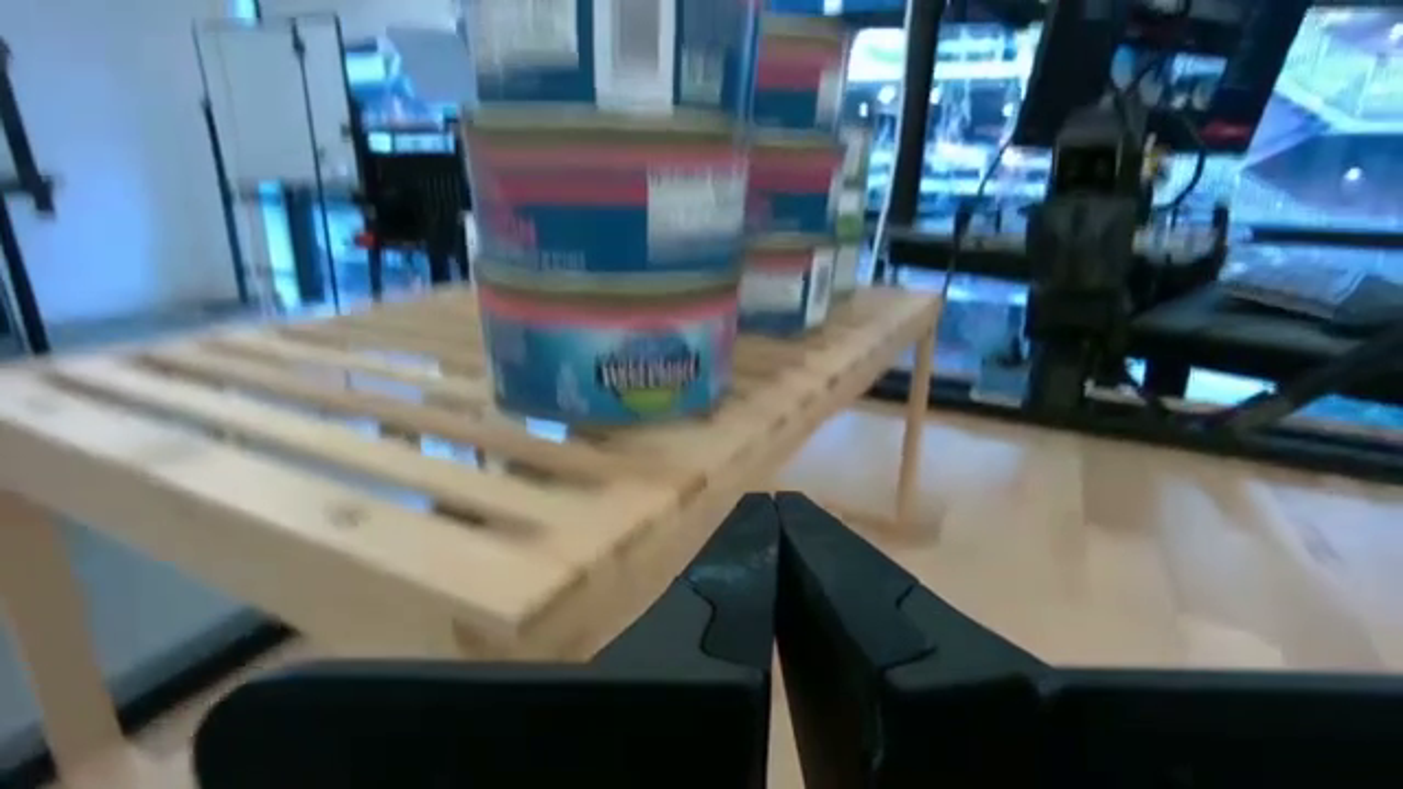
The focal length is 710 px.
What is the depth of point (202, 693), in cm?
33.6
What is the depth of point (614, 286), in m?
0.188
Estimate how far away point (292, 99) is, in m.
3.574
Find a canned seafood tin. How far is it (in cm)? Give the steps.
Pixel: (601, 360)
Edge pixels: (489, 354), (730, 356)
Apparent size = √((730 − 489)² + (356 − 354)²) = 241 px
Actual size ≈ 7.1 cm
Depth = focal length × actual size / apparent size = 710 × 7.1 / 241 = 20.9 cm
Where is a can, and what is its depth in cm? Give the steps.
Pixel: (636, 55)
Edge pixels: (474, 58), (753, 58)
Apparent size = 753 − 474 = 279 px
Actual size ≈ 7.1 cm
Depth = focal length × actual size / apparent size = 710 × 7.1 / 279 = 18.1 cm
